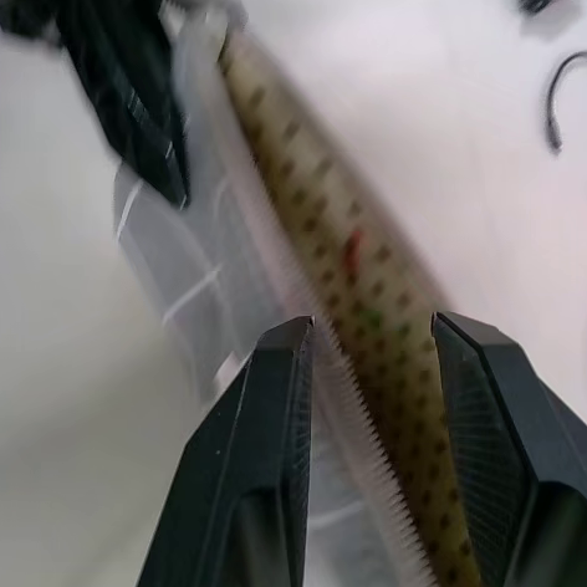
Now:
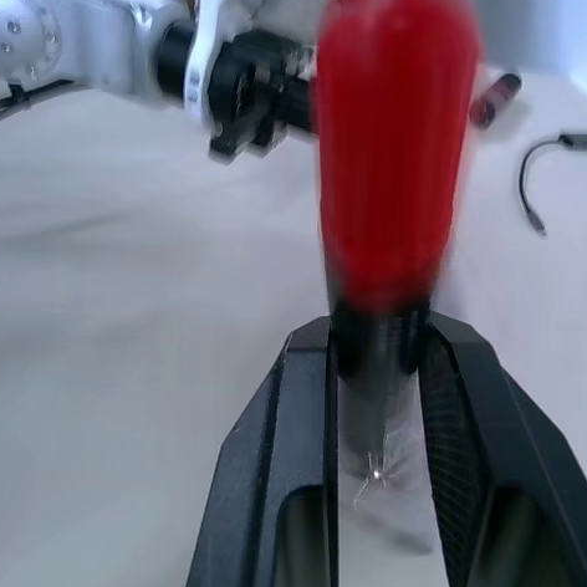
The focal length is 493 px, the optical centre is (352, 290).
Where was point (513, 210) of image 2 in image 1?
[533, 117]
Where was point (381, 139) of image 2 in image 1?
moved
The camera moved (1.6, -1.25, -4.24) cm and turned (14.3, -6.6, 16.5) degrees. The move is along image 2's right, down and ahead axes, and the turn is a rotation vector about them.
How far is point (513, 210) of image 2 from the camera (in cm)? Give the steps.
In image 1: (533, 117)
Lens distortion: small
With the camera's turn undone = (533, 117) rotated by (-14.3, 6.6, -16.5) degrees = (546, 190)
Disparity in x = 546 − 513 = 33 px
Pixels from centre = 546 − 352 = 194 px
Depth = (focal length × move right − pixels from centre × move ahead) ÷ disparity = (493 × 1.6 − 194 × (-4.24)) ÷ 33 = (788.8 − (-822.56)) ÷ 33 = 1611.36 ÷ 33 = 48.8 cm
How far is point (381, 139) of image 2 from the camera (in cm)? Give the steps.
In image 1: it moved, so can't triangulate
Depth by eye ≈ 5.6 cm
